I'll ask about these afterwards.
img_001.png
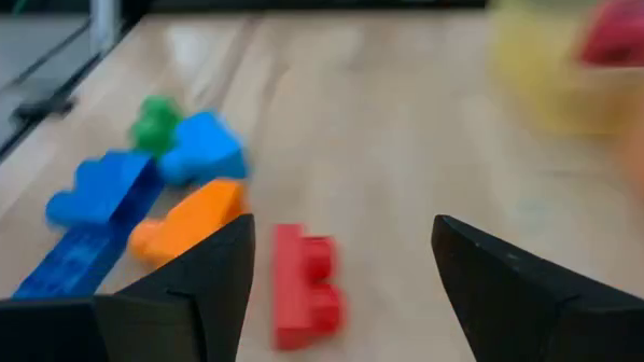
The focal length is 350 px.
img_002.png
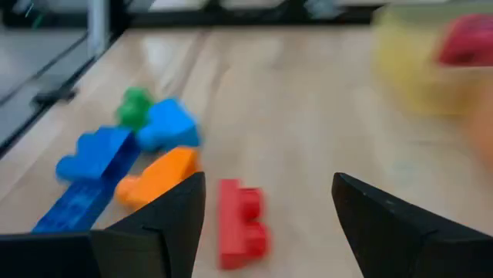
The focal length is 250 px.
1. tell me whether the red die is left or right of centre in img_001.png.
right
